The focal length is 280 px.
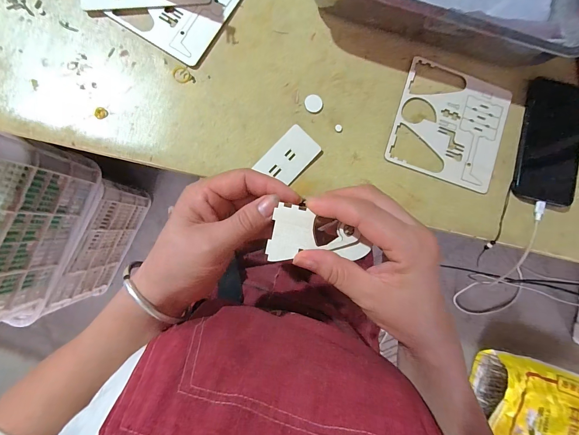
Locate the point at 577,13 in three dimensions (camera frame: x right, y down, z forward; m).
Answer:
(0.343, -0.242, 0.335)

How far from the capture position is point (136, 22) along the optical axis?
338mm

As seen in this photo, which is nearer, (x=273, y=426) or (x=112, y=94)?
(x=273, y=426)

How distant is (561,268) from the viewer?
1.114 metres

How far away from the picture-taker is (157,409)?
6.94 inches

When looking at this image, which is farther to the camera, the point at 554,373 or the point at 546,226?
the point at 554,373

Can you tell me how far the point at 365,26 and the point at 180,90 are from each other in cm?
24.6

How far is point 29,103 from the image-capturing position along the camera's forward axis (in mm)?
319

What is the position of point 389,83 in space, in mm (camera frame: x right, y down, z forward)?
(128, -171, 361)

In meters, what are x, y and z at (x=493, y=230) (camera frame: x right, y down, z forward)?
(0.261, 0.017, 0.360)

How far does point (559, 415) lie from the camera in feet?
3.394

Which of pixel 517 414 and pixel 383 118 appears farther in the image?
pixel 517 414

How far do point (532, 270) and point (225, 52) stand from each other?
133.9 centimetres

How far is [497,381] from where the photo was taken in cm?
106.9

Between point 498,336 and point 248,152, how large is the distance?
135.2 centimetres

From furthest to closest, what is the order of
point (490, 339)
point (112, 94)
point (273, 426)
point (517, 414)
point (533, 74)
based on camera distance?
point (490, 339) > point (517, 414) > point (533, 74) > point (112, 94) > point (273, 426)

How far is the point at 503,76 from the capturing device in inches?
14.31

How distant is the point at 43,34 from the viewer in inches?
12.97

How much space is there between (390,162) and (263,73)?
0.633ft

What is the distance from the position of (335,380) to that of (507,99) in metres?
0.408

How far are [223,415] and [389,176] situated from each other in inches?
11.75

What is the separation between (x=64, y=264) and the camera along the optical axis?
72.2 cm

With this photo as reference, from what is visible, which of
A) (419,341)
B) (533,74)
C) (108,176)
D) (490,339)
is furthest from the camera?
(490,339)
